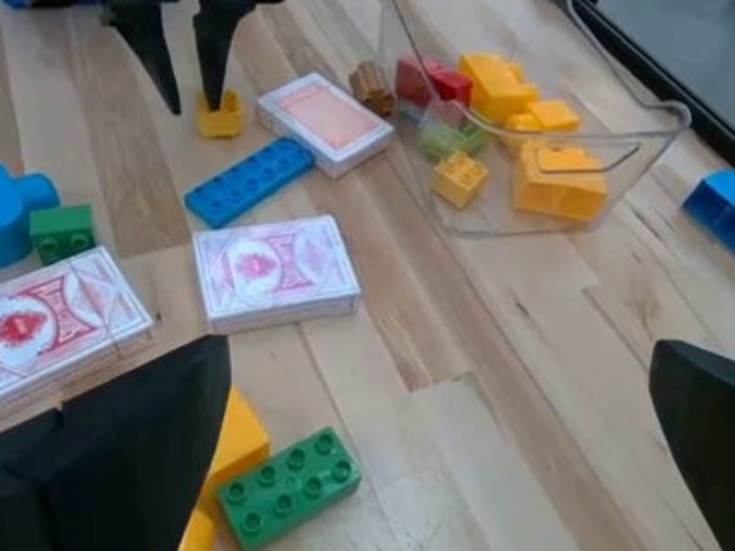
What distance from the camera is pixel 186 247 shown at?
0.393 metres

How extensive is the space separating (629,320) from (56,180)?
0.405m

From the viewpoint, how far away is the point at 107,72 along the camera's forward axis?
486 millimetres

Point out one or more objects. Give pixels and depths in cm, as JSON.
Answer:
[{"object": "small yellow brick", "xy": [221, 111], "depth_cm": 45.5}]

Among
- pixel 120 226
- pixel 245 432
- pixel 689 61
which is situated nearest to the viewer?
pixel 245 432

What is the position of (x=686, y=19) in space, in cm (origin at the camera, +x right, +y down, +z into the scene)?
(155.0, -124.5, 280.2)

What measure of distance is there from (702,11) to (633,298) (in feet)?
10.351

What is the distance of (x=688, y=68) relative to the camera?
2.501 m

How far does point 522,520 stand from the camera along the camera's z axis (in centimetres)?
31.7

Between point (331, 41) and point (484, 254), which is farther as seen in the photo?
point (331, 41)

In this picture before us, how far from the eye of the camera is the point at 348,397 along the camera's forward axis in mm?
345

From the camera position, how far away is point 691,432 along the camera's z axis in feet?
0.308

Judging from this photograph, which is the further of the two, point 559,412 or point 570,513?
point 559,412

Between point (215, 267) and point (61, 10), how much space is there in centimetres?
33.5

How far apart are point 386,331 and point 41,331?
19.2cm

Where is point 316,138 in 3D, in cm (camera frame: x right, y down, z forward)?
(-3.8, -10.3, 45.0)

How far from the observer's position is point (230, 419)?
0.295 meters

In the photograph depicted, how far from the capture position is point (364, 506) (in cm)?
31.0
